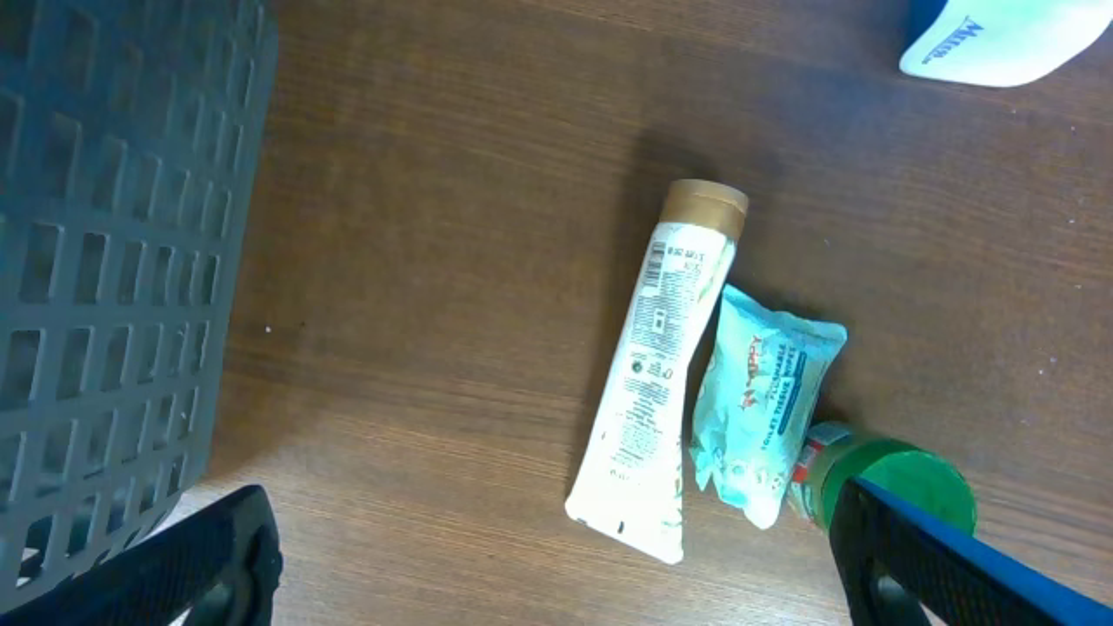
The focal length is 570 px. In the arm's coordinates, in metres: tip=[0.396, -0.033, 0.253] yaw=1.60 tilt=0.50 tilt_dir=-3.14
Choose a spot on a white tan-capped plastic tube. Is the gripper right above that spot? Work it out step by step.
White tan-capped plastic tube: at (623, 501)
Where the gripper would land: (551, 384)
Error right in the image ≈ 0.042 m
Error up in the image ≈ -0.064 m
Image right, in the arm's axes = (cos(yaw), sin(yaw)) = (cos(1.60), sin(1.60)) = (-0.029, 1.000)
Image up, in the arm's axes = (-sin(yaw), cos(yaw)) = (-1.000, -0.029)
Move = error right * image right + error up * image up = 0.042 * (-0.029, 1.000) + (-0.064) * (-1.000, -0.029) = (0.063, 0.044) m
Target = tip + move = (0.396, -0.033) + (0.063, 0.044) = (0.459, 0.011) m
Distance to move = sqrt(0.063^2 + 0.044^2) = 0.077 m
Lined up (within 0.02 m)? 0.077 >= 0.02, so no
